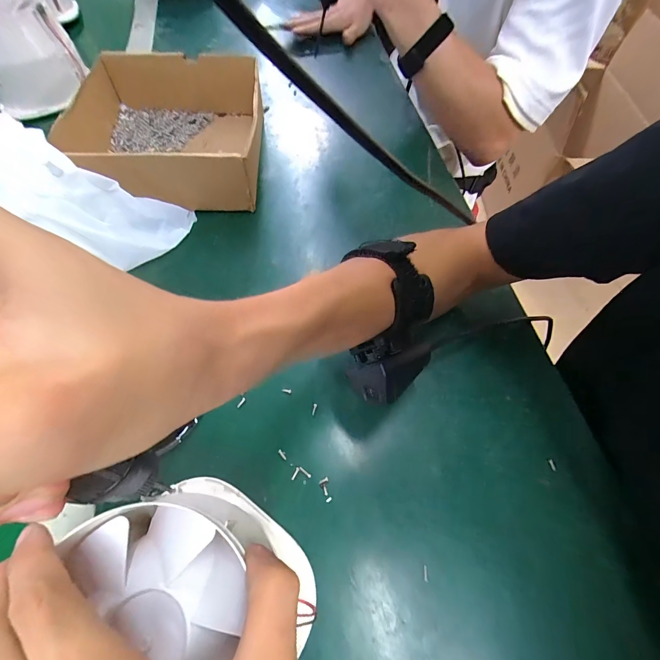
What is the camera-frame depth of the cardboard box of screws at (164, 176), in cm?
40.1
